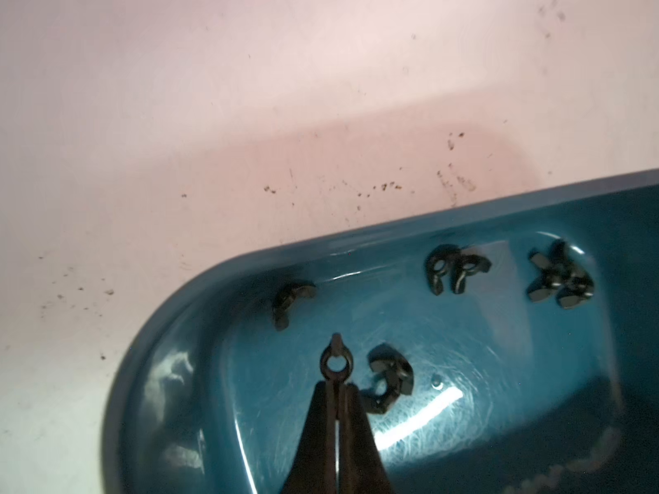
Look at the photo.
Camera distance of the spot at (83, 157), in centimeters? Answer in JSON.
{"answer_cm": 13.8}
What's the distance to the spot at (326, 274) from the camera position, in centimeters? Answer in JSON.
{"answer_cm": 14.7}
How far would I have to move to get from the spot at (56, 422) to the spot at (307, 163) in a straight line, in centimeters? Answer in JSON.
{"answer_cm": 16.7}
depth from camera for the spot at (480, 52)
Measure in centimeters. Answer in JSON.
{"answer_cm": 16.4}
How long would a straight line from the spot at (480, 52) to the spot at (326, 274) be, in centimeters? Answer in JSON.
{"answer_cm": 15.7}
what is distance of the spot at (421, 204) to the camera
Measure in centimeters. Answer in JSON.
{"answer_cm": 15.6}
